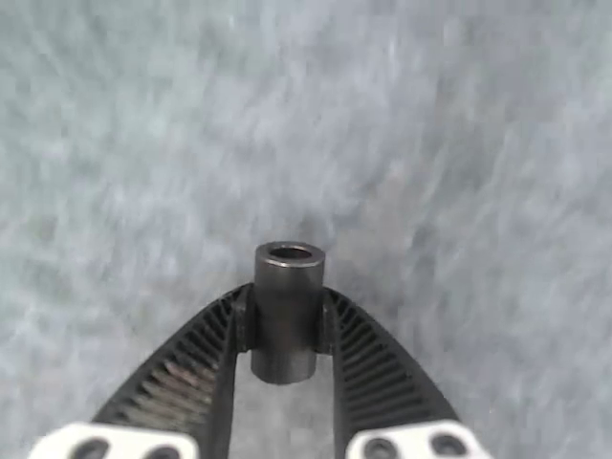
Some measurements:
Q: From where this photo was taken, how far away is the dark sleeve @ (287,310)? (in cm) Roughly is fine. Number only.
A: 11
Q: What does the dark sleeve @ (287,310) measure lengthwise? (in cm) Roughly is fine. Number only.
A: 4
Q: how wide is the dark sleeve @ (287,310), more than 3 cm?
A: no
